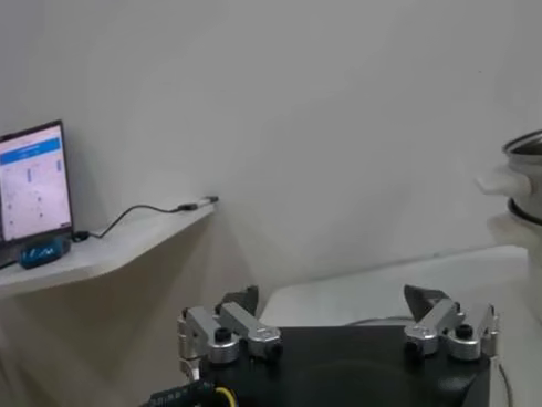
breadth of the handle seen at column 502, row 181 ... 0.06 meters
